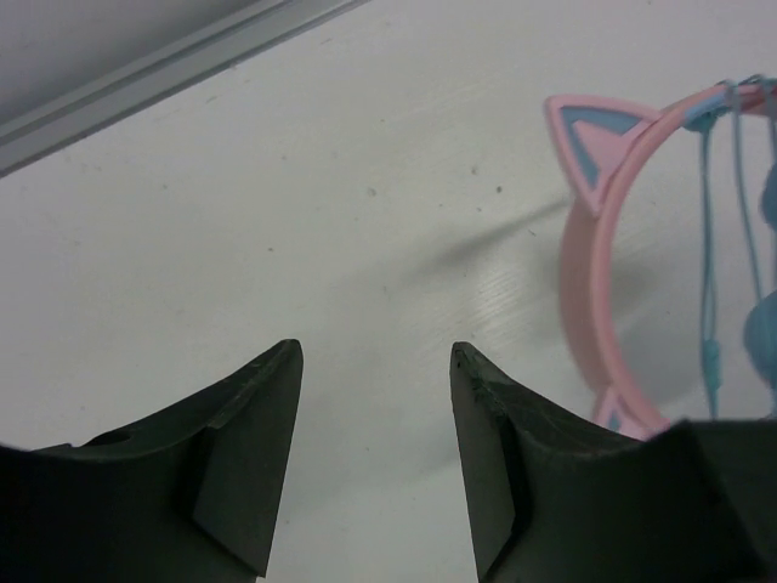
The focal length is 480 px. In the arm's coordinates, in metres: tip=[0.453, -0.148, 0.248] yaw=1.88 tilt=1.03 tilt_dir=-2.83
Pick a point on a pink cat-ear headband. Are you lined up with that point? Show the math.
Pink cat-ear headband: at (605, 139)
Spot straight below the gripper: (390, 360)
Error right in the image ~ 0.094 m
Error up in the image ~ 0.087 m
Image right, in the arm's axes = (cos(yaw), sin(yaw)) = (cos(1.88), sin(1.88)) = (-0.304, 0.953)
Image up, in the arm's axes = (-sin(yaw), cos(yaw)) = (-0.953, -0.304)
Move = error right * image right + error up * image up = 0.094 * (-0.304, 0.953) + 0.087 * (-0.953, -0.304) = (-0.111, 0.063) m
Target = tip + move = (0.453, -0.148) + (-0.111, 0.063) = (0.342, -0.085) m
Distance to move = sqrt((-0.111)**2 + 0.063**2) = 0.128 m
Lined up (within 0.02 m)? 0.128 >= 0.02, so no
